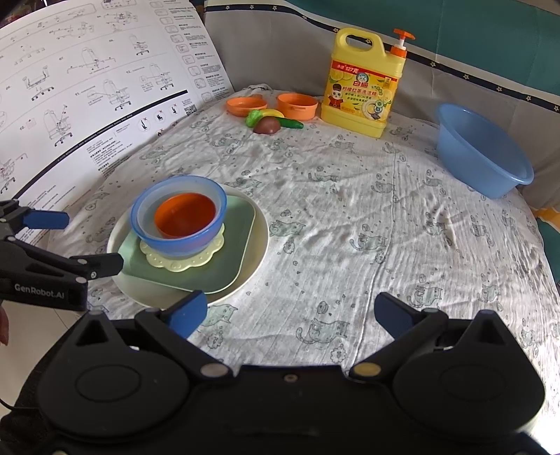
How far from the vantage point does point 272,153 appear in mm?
431

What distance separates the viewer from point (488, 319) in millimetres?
69

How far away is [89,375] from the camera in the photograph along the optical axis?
0.042 m

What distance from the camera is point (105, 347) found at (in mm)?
54

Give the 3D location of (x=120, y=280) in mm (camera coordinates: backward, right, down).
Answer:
(-217, -168, 49)

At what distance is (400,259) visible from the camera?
0.992 ft

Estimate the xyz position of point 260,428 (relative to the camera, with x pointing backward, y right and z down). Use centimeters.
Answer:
(-3.9, -0.6, 3.8)

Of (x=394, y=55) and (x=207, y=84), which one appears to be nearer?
(x=394, y=55)

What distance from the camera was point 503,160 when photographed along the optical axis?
47.4 centimetres

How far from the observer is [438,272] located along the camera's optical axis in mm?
293

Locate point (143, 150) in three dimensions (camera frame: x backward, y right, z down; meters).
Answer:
(-0.420, -0.276, -0.152)

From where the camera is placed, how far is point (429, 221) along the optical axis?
0.362 metres

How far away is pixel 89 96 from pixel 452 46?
0.805 m

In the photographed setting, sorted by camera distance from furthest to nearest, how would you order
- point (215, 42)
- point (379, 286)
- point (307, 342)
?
point (215, 42)
point (379, 286)
point (307, 342)

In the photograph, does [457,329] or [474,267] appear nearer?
[457,329]

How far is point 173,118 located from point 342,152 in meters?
0.393

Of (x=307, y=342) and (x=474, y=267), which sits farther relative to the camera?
(x=474, y=267)

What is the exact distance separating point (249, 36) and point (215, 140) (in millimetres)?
444

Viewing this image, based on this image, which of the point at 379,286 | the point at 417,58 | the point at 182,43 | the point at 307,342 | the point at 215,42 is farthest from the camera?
the point at 215,42

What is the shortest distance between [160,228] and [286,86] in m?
0.612

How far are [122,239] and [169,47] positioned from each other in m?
0.573

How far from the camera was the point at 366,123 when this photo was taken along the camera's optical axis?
0.507m

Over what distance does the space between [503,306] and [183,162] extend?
53.7 cm
